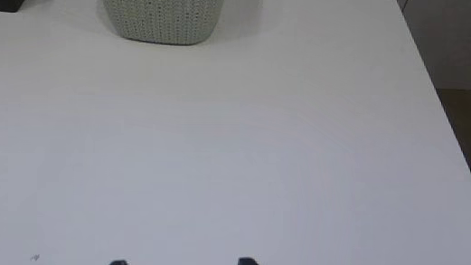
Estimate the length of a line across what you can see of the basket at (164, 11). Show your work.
Physical span ≈ 13.2 cm
Edges: (108, 12), (220, 12)
Span in the image = 220 - 108 = 112 px
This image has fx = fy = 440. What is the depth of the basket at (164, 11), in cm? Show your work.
Distance = focal length * physical span / span in the image = 440 * 13.2 / 112 = 51.9 cm
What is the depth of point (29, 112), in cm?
46.9
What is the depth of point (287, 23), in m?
0.578
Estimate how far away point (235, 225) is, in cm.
38.4
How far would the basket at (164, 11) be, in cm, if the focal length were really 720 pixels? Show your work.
Distance = focal length * physical span / span in the image = 720 * 13.2 / 112 = 84.9 cm
